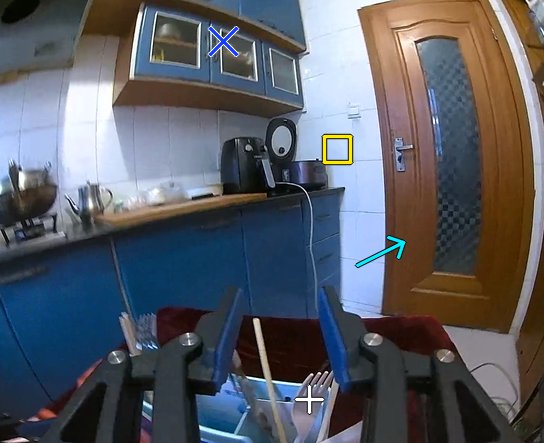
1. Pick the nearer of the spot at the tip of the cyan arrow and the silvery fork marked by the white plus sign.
The silvery fork marked by the white plus sign is nearer.
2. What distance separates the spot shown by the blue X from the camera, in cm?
About 100.3 cm from the camera.
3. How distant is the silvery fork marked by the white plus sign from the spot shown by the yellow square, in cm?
About 145.4 cm, straight-line.
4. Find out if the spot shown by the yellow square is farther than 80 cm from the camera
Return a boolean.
True
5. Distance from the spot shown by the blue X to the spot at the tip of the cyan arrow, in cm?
The distance is about 141.4 cm.
